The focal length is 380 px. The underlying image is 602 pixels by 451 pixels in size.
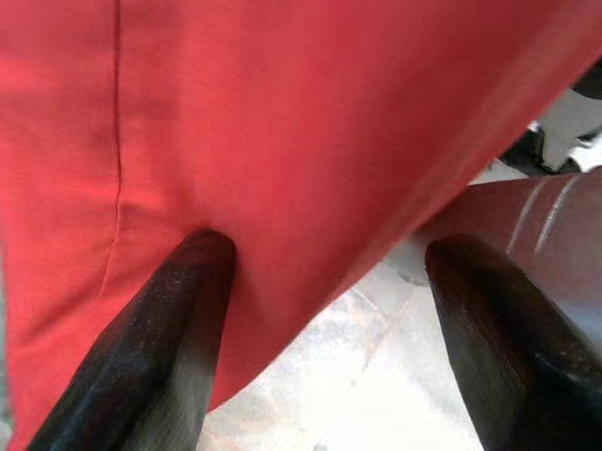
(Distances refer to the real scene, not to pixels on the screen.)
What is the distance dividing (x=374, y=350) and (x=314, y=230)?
648 mm

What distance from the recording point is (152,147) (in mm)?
90

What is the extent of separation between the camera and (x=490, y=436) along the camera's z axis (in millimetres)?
71

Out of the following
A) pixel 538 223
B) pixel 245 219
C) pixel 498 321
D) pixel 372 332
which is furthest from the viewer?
pixel 372 332

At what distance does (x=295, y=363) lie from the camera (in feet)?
2.266

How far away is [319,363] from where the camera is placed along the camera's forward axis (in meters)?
0.685

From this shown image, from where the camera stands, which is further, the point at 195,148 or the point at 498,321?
the point at 195,148

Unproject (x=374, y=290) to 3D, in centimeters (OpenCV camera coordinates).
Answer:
(12.8, 11.9, 67.7)

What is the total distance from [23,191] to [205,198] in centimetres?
4.4

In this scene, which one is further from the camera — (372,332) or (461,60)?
(372,332)

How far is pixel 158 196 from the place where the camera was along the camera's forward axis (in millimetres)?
94

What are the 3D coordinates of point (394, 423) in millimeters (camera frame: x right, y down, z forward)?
(161, 350, 663)

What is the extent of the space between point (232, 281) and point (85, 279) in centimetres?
4.4

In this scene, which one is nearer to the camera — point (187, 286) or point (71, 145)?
point (187, 286)

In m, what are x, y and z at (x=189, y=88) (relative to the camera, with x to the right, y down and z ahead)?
(-0.025, -0.030, 0.084)

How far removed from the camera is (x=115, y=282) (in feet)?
0.346

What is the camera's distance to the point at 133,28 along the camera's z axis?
0.076m

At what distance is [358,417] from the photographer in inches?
26.43

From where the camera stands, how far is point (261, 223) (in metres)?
0.085

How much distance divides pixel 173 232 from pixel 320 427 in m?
0.691

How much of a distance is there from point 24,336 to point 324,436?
680 millimetres

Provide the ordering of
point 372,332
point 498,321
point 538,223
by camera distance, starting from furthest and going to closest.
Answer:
1. point 372,332
2. point 538,223
3. point 498,321

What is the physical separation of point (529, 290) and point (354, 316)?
63.2cm
